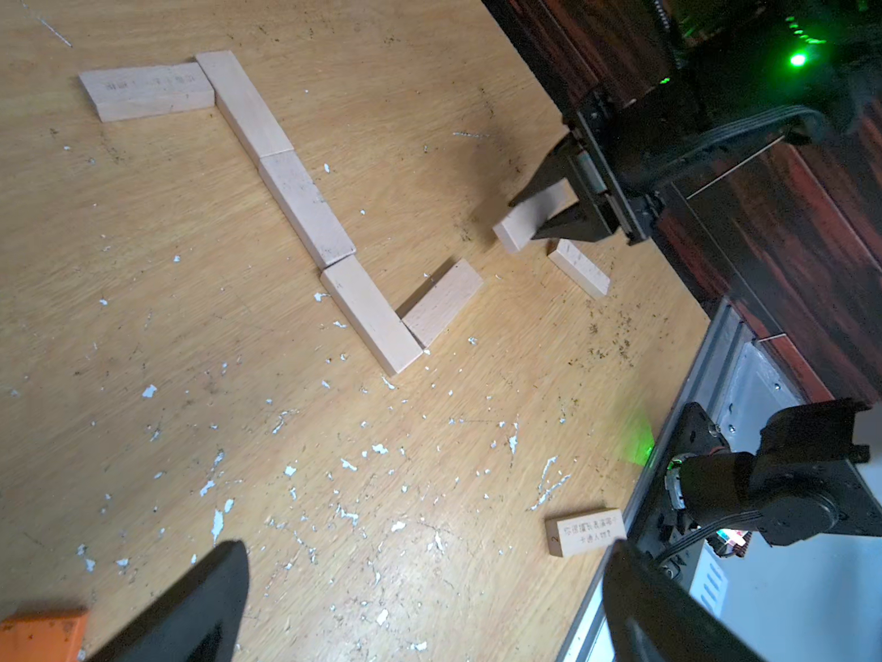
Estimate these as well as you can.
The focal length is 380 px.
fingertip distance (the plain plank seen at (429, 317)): 8.8 in.
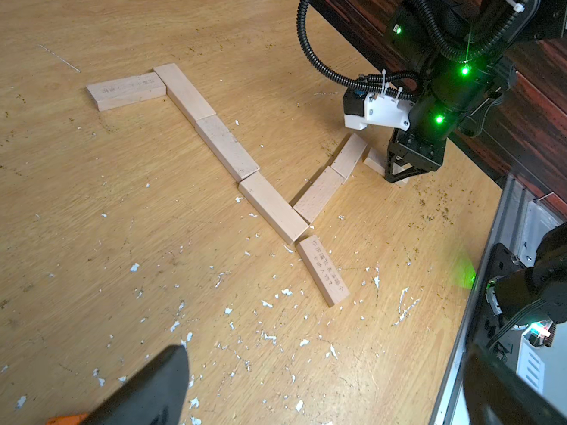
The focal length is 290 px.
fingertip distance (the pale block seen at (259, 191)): 10.3 in.
